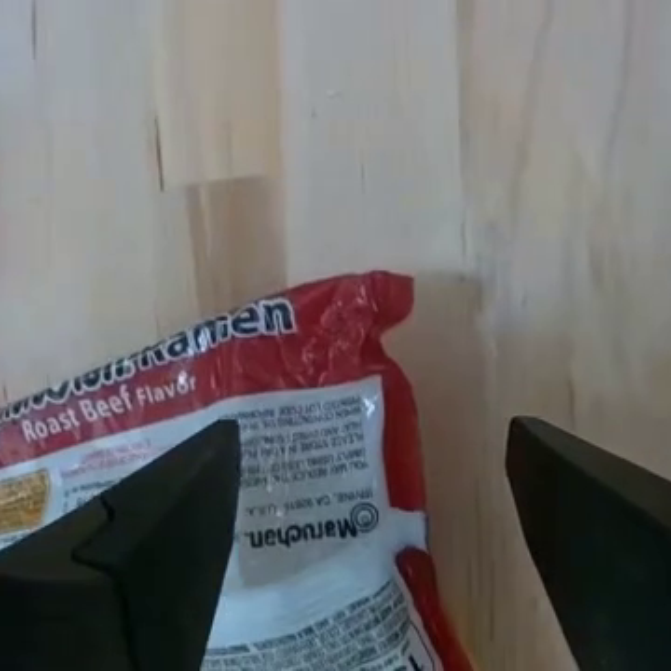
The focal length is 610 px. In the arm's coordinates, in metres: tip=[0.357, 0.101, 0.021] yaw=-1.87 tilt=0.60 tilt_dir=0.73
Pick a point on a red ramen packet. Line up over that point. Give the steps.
Red ramen packet: pixel (310, 476)
Going straight down, the gripper lands at: (388, 445)
Offset right in the image ~ -0.013 m
Offset up in the image ~ -0.006 m
Image right, in the arm's axes = (cos(yaw), sin(yaw)) = (cos(-1.87), sin(-1.87)) = (-0.295, -0.956)
Image up, in the arm's axes = (-sin(yaw), cos(yaw)) = (0.956, -0.295)
Move = offset right * image right + offset up * image up = -0.013 * (-0.295, -0.956) + (-0.006) * (0.956, -0.295) = (-0.002, 0.014) m
Target = tip + move = (0.357, 0.101) + (-0.002, 0.014) = (0.355, 0.115) m
Length of the move = sqrt((-0.002)**2 + 0.014**2) = 0.014 m
Already lined up (within 0.02 m)? 0.014 < 0.02, so yes
